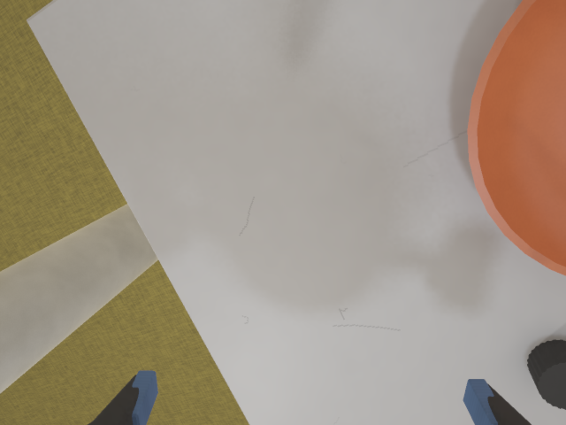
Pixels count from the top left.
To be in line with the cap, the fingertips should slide 0.10 m right.
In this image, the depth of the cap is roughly 0.17 m.
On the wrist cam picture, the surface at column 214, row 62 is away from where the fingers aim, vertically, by 0.10 m up.
